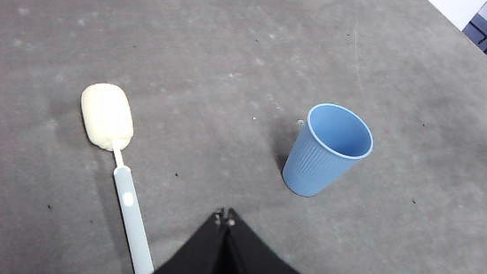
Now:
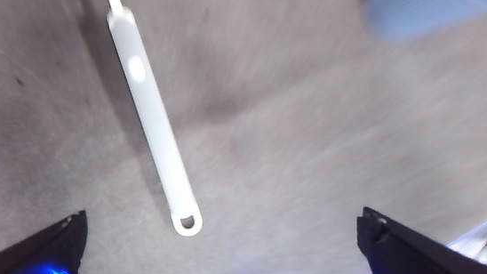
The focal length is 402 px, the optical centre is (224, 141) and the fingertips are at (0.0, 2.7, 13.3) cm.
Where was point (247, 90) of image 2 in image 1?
[200, 221]
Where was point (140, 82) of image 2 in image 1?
[129, 206]
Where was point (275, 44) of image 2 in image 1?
[221, 194]
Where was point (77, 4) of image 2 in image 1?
[94, 164]
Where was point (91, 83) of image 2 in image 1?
[96, 210]
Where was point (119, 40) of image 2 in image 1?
[119, 182]
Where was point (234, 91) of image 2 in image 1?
[191, 221]
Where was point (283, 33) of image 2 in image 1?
[227, 188]
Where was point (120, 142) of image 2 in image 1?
[109, 249]
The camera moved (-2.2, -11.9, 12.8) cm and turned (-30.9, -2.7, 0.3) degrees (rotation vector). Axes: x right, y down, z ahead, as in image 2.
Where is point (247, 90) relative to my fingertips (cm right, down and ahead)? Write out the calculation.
In image 1: (200, 221)
Lens distortion: small
Corrected for the turn = (200, 221) rotated by (30.9, 2.7, -0.3) degrees = (219, -2)
Parallax in y = -2 - 90 = -92 px
Pixels from centre = -2 - 141 = -143 px
Depth = (focal length × move down - pixels from centre × move ahead) / parallax = (402 × (-11.9) - (-143) × 12.8) / (-92) = (-4783.8 - (-1830.4)) / (-92) = -2953.4 / (-92) = 32.1 cm
Right of the camera = (x - centre x) × depth / focal length = (247 - 224) × 32.1 / 402 = 1.8 cm
Down from the camera = (y - centre y) × depth / focal length = (90 - 141) × 32.1 / 402 = -4.1 cm
Offset = (right, down, depth) - fingertips = (1.8, -4.1, 32.1) - (0.0, 2.7, 13.3) = (1.8, -6.8, 18.8) cm
Would the fingertips close on that exact spot? no
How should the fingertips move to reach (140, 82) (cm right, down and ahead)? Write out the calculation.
In image 1: (129, 206)
Lens distortion: small
Corrected for the turn = (129, 206) rotated by (30.9, 2.7, -0.3) degrees = (144, -18)
Parallax in y = -18 - 82 = -100 px
Pixels from centre = -18 - 141 = -159 px
Depth = (focal length × move down - pixels from centre × move ahead) / parallax = (402 × (-11.9) - (-159) × 12.8) / (-100) = (-4783.8 - (-2035.2)) / (-100) = -2748.6 / (-100) = 27.5 cm
Right of the camera = (x - centre x) × depth / focal length = (140 - 224) × 27.5 / 402 = -5.7 cm
Down from the camera = (y - centre y) × depth / focal length = (82 - 141) × 27.5 / 402 = -4.0 cm
Offset = (right, down, depth) - fingertips = (-5.7, -4.0, 27.5) - (0.0, 2.7, 13.3) = (-5.7, -6.7, 14.2) cm
Would the fingertips close on that exact spot? no
